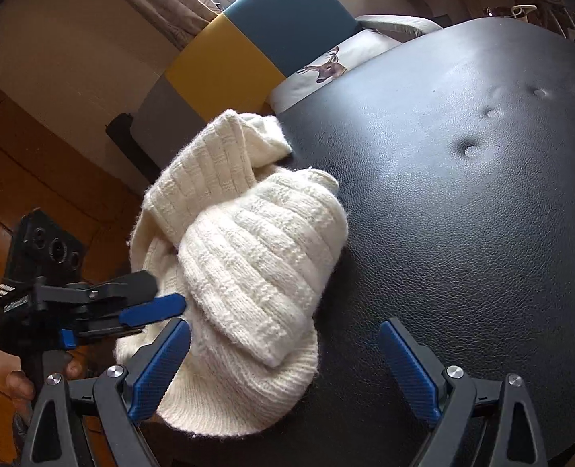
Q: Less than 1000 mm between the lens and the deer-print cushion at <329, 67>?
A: Yes.
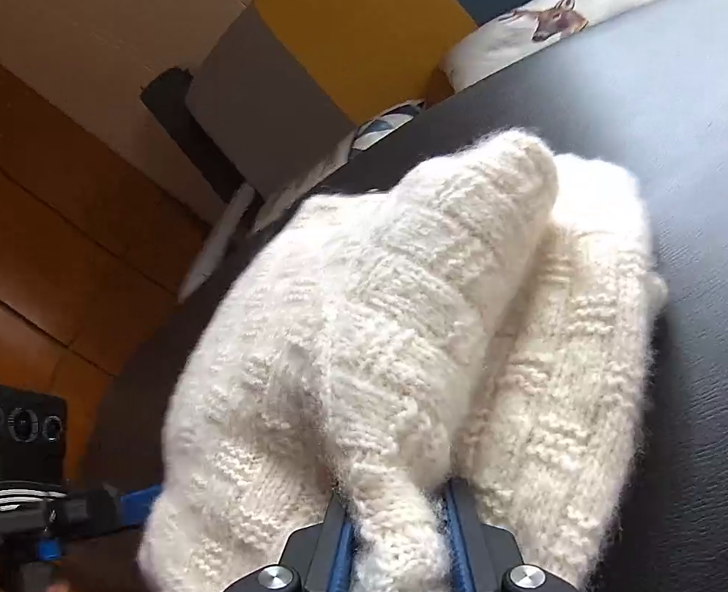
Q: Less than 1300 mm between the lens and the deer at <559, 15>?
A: Yes.
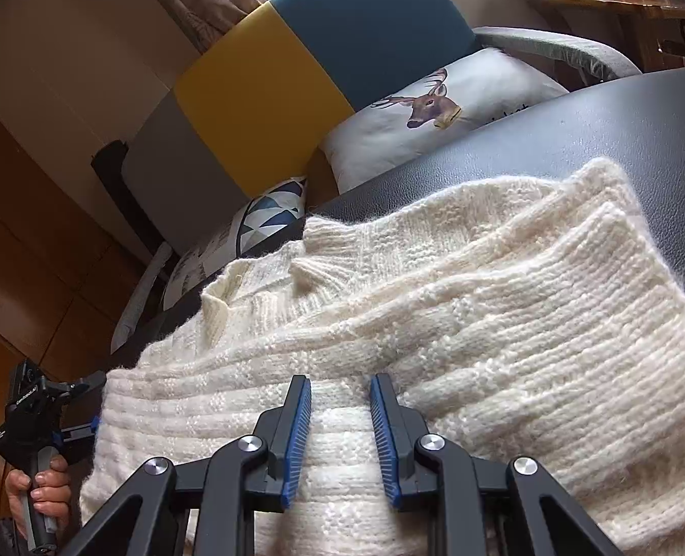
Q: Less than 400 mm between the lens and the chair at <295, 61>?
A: No.
